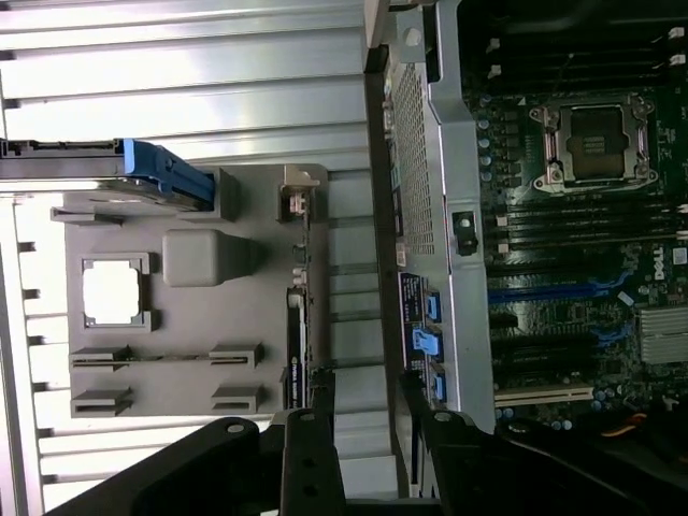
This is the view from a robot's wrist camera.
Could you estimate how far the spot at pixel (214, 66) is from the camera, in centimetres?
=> 35.1
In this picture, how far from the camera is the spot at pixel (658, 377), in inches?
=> 13.6
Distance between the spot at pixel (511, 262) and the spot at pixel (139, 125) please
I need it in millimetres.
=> 327
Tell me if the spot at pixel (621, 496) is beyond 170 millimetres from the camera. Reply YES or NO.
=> NO
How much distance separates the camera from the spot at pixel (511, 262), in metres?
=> 0.337
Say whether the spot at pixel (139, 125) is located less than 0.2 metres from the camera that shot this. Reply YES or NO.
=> NO
